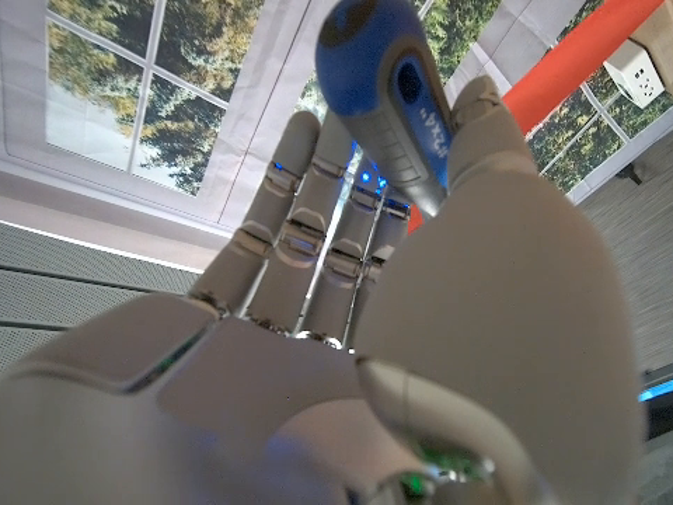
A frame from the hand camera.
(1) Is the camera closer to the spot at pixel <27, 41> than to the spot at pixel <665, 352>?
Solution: Yes.
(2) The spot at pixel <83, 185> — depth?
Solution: About 63.8cm.
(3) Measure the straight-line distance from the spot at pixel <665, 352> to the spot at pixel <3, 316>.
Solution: About 262.1cm.
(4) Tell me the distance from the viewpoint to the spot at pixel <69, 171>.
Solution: About 61.6cm.
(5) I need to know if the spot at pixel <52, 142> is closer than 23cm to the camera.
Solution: No.
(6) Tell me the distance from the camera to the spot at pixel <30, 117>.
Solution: About 54.8cm.
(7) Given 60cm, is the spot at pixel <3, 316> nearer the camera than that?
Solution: No.
